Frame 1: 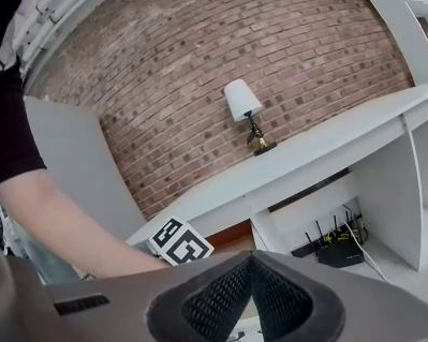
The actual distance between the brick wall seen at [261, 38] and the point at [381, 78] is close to 0.88 m.
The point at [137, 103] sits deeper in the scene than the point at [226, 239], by 0.44 m.
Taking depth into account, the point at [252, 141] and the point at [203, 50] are 0.64 m apart.
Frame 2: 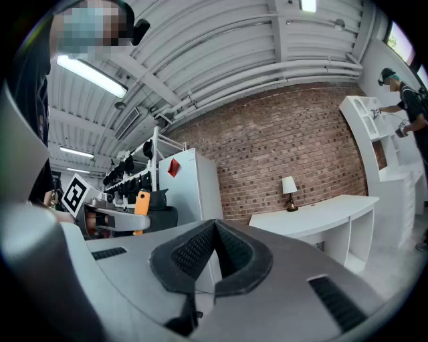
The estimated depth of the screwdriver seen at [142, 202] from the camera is 0.17 m.
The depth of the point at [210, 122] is 1.71 m.
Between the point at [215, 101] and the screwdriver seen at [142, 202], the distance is 1.80 m.
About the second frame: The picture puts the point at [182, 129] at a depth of 1.98 m.
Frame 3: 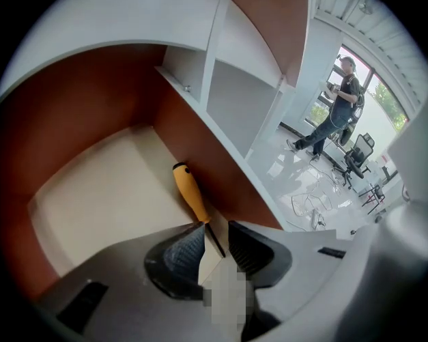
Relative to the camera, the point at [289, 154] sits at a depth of 1.33 m.
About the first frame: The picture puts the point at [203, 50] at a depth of 0.87 m.
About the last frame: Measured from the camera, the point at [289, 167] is 1.13 m away.
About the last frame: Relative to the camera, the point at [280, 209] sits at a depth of 0.72 m.
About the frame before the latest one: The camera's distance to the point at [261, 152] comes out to 1.28 m.
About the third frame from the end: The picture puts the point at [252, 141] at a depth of 0.90 m.
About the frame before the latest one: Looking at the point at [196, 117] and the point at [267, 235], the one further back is the point at [196, 117].
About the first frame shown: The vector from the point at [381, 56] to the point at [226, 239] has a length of 1.54 m.
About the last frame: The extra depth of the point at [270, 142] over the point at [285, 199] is 0.63 m.
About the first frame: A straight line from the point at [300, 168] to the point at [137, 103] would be 1.05 m long.
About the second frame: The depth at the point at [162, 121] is 2.00 m.
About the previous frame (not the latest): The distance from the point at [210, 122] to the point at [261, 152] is 1.02 m.
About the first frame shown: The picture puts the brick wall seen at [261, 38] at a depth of 0.78 m.
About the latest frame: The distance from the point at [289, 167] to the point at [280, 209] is 0.68 m.
